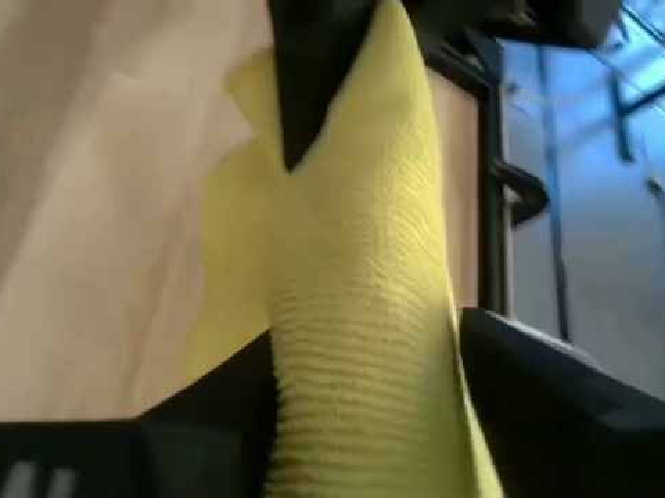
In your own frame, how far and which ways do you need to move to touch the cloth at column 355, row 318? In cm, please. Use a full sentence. To land the fingertips on the cloth at column 355, row 318, translate the gripper 0.9 centimetres left, 1.5 centimetres up and 2.2 centimetres back.
